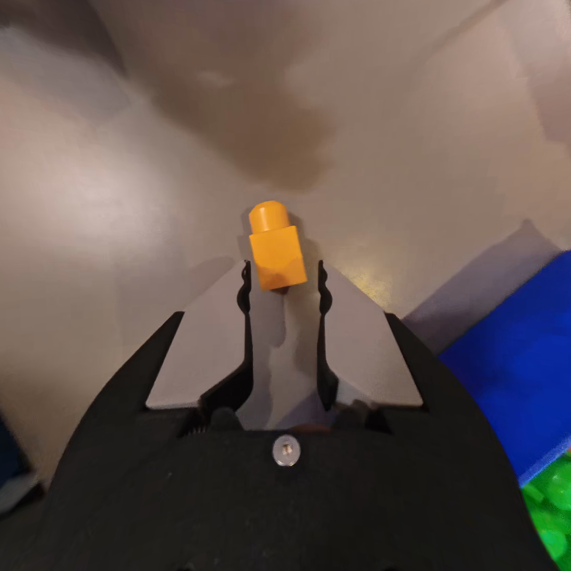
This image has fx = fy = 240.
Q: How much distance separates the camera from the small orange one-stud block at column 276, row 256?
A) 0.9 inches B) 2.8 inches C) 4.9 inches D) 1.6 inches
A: C)
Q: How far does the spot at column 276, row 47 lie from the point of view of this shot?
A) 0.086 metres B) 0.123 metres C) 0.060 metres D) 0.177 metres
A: D)
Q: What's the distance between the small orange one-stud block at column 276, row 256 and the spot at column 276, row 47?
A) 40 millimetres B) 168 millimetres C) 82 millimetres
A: B)
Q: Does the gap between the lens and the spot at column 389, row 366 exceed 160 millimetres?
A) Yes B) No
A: B)
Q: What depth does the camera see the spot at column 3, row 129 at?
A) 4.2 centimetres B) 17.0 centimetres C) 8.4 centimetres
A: B)
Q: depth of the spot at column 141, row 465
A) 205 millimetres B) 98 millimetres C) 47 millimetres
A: C)
